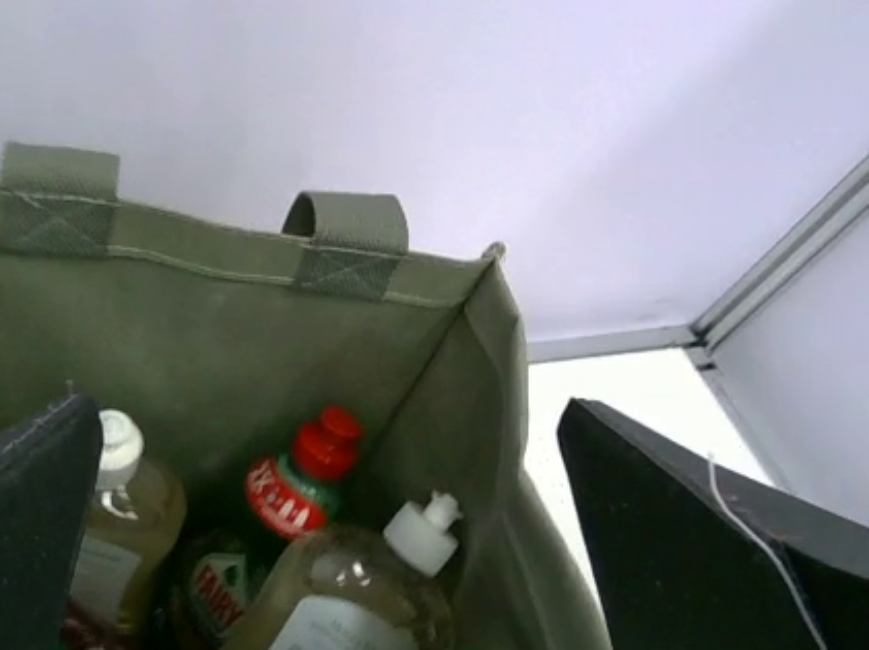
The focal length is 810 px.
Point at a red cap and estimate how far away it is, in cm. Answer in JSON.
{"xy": [325, 452], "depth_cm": 38.4}
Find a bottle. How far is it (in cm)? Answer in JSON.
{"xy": [135, 514], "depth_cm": 37.3}
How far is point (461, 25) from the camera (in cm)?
44.1
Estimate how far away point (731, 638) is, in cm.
8.9
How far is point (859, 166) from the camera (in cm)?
73.1
